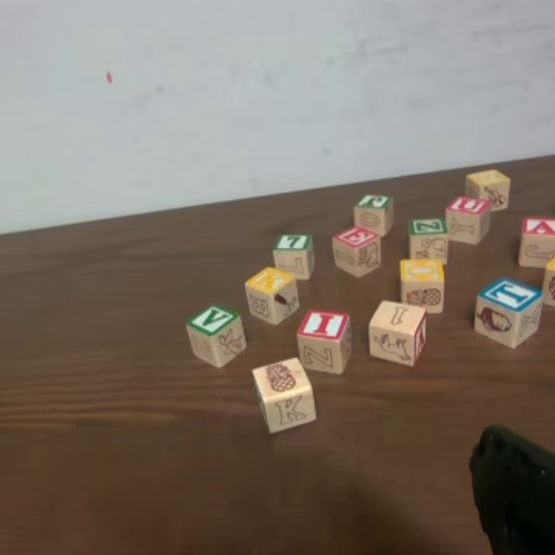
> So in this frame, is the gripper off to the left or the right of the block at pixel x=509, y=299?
left
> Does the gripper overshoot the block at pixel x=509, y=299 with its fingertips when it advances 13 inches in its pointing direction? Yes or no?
Yes
